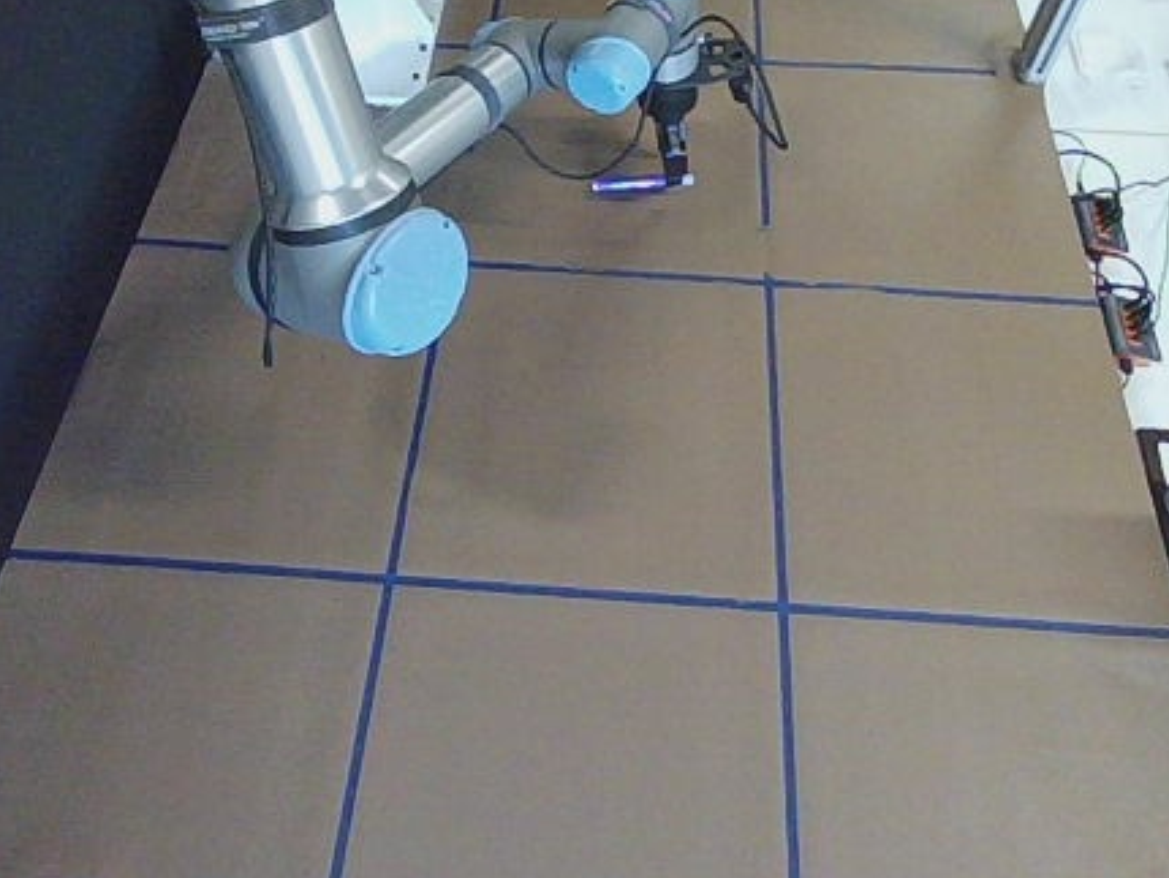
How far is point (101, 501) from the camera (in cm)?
106.8
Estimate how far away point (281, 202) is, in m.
0.747
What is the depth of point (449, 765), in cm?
92.4
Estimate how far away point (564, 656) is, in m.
0.979
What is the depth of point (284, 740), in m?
0.934
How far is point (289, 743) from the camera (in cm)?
93.3
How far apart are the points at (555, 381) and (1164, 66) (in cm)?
116.5
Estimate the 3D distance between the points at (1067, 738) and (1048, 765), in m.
0.034
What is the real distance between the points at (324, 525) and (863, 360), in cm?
63.5
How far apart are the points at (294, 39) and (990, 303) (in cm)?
89.6
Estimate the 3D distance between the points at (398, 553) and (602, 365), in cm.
31.1
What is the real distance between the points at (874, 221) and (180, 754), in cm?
98.4
